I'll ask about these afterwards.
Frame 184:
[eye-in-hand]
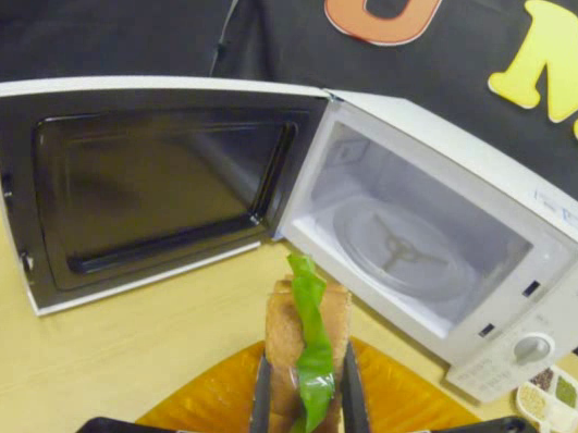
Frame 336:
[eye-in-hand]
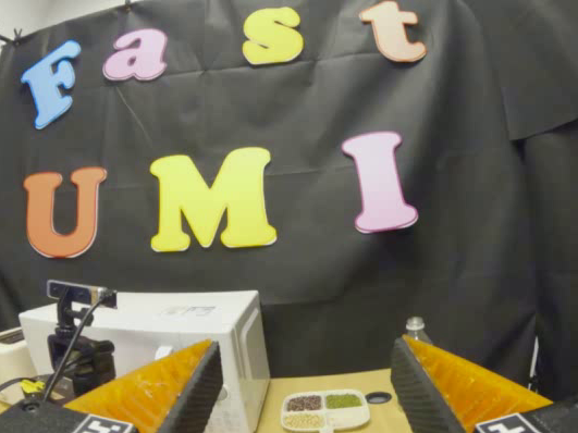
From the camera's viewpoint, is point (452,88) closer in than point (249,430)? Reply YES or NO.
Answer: NO.
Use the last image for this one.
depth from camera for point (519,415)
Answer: Approx. 6.5 centimetres.
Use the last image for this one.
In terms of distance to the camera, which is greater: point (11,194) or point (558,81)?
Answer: Point (11,194).
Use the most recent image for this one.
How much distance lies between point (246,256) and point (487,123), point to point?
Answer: Approx. 81.0 centimetres.
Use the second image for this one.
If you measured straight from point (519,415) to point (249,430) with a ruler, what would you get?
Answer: Approx. 52.3 centimetres.
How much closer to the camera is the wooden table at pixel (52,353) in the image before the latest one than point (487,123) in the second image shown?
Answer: 61.0 centimetres.
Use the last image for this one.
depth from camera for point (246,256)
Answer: Approx. 89.7 centimetres.
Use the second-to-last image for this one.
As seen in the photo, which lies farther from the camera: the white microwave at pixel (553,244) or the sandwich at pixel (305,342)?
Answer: The white microwave.
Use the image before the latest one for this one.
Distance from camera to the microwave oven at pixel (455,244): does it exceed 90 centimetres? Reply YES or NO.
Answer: NO.
